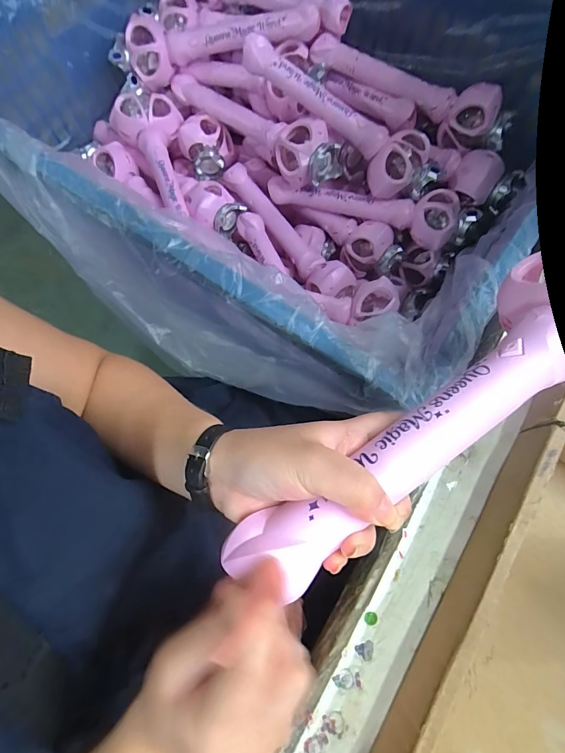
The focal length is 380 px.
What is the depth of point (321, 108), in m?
0.588
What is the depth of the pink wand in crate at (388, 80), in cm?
65.5
